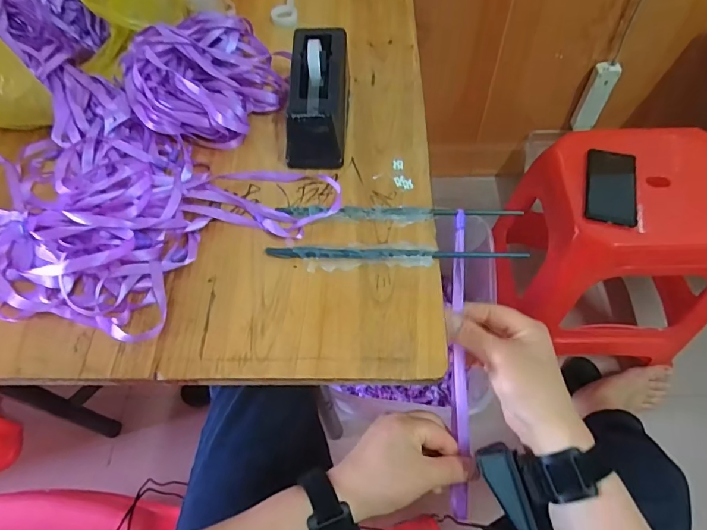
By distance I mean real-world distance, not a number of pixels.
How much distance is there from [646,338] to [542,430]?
0.74m

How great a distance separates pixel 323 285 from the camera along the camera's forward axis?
39.8cm

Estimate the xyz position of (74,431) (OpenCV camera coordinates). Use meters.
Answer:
(-0.663, 0.396, 1.067)

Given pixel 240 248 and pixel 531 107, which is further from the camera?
pixel 531 107

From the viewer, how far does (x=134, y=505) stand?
2.274 ft

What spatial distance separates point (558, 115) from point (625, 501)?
110.0 cm

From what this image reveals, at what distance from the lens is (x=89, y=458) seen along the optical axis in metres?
1.08

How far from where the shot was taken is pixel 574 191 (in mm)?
760

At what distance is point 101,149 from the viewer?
18.58 inches

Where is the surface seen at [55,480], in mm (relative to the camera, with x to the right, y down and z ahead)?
(-722, 522, 1085)

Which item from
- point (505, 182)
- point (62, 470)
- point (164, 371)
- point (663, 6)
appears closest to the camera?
point (164, 371)

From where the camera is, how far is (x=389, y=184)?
461mm

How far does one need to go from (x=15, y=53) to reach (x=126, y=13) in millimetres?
137

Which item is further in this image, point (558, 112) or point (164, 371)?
point (558, 112)

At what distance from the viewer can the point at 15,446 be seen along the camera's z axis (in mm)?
1057

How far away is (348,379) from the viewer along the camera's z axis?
356 millimetres

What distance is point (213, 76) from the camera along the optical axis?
1.709 ft

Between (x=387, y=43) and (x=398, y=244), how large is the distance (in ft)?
1.04

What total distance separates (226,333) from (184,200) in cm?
14.7

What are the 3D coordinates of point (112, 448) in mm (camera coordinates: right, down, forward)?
(-567, 430, 1052)

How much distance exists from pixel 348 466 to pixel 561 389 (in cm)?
18.7

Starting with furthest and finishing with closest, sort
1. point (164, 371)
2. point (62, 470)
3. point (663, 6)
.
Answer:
point (62, 470), point (663, 6), point (164, 371)

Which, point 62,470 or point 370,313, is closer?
point 370,313
